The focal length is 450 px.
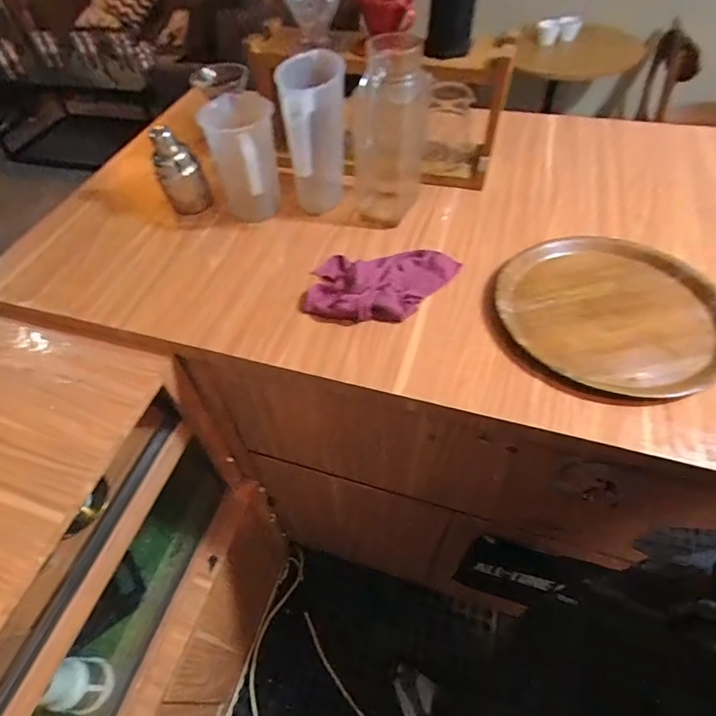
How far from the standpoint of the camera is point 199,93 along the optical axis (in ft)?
2.554

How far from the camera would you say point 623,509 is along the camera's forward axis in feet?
2.139

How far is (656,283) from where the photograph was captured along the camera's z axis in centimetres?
68.7

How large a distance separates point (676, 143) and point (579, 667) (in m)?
1.210

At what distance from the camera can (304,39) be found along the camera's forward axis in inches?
28.42

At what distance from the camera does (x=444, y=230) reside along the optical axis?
37.77 inches

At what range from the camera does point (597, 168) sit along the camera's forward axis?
97.5cm

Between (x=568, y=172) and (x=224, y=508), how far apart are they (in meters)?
1.032

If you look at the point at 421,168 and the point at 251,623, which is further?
the point at 251,623

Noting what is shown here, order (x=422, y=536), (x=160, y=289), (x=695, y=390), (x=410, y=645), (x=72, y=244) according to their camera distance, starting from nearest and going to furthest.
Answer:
(x=695, y=390), (x=160, y=289), (x=72, y=244), (x=422, y=536), (x=410, y=645)

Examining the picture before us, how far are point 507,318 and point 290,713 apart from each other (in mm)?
1208

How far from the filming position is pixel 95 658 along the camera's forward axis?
757mm

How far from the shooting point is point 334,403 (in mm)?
632

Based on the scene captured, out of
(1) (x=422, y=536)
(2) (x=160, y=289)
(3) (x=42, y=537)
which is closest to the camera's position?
(3) (x=42, y=537)

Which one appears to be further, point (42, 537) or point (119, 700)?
point (119, 700)

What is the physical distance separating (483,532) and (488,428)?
54.4 cm

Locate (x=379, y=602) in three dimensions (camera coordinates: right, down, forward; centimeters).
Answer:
(6.0, 71.5, 129.7)

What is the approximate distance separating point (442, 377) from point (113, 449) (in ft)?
1.448

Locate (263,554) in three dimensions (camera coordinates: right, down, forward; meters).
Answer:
(-0.284, 0.585, 1.307)

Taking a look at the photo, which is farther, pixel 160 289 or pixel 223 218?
pixel 223 218

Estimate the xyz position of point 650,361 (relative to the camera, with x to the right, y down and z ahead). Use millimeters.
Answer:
(369, 5, 600)

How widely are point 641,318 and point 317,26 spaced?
2.082 feet

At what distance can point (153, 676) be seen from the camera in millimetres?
776
